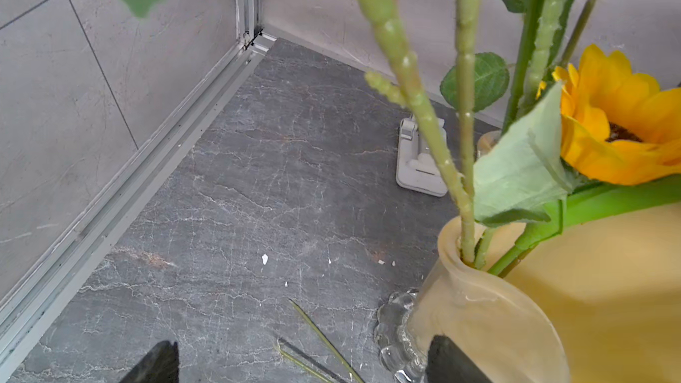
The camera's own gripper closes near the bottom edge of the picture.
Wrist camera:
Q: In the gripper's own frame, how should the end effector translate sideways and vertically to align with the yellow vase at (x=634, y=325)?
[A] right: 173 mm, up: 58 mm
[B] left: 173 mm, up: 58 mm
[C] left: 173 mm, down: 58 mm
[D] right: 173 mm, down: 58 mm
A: D
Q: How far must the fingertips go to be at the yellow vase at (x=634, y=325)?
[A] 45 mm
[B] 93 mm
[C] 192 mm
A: C
